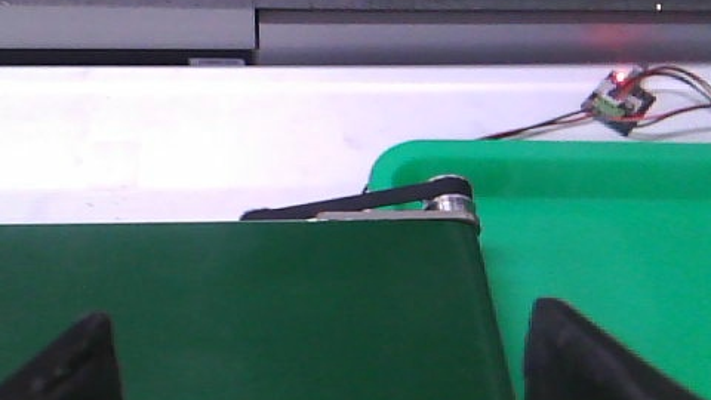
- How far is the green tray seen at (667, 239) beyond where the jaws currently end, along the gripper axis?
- Roughly 29.2cm ahead of the tips.
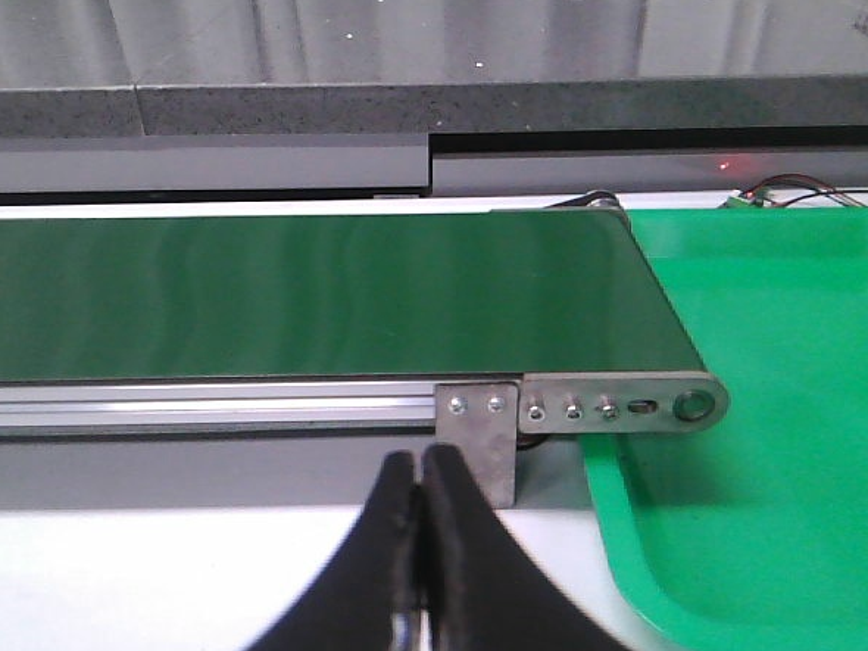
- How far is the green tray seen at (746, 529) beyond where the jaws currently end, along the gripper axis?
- Roughly 15.6cm ahead of the tips.
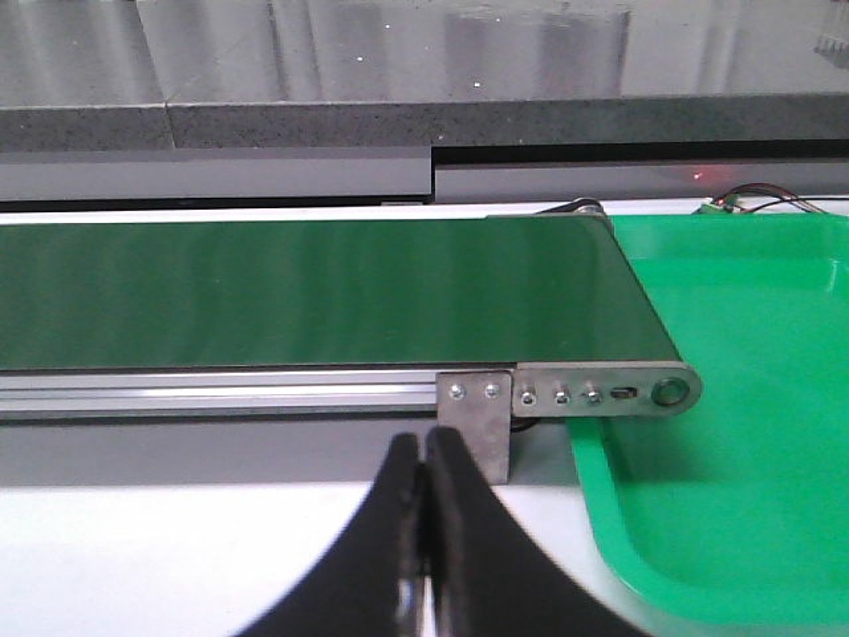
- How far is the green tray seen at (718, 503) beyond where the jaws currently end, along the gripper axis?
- Roughly 15.6cm ahead of the tips.
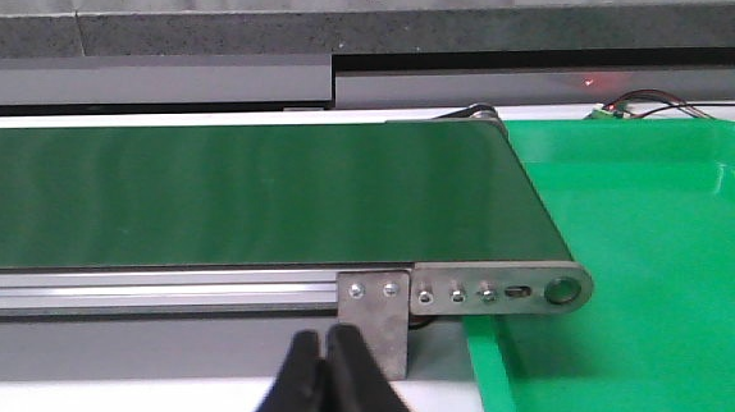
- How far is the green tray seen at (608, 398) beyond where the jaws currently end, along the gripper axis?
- Roughly 15.6cm ahead of the tips.
